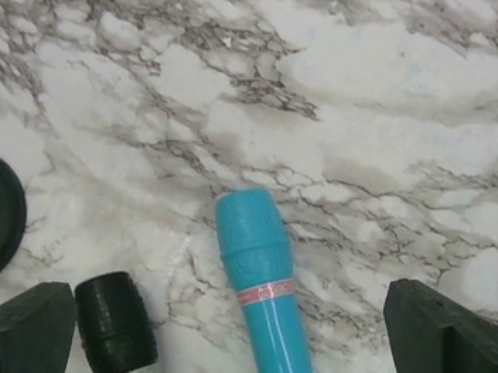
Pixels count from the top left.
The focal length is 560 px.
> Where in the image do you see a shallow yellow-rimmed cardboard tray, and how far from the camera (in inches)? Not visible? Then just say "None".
None
